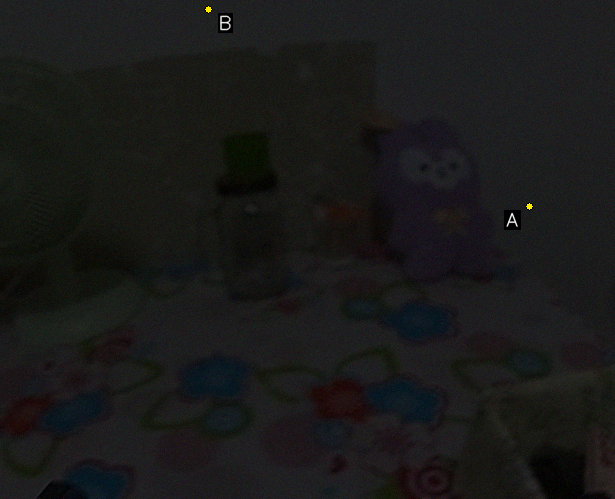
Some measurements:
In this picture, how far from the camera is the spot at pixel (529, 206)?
82.7 centimeters

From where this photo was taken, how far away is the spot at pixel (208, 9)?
66.9 centimeters

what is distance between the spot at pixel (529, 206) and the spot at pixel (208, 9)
54.3 centimeters

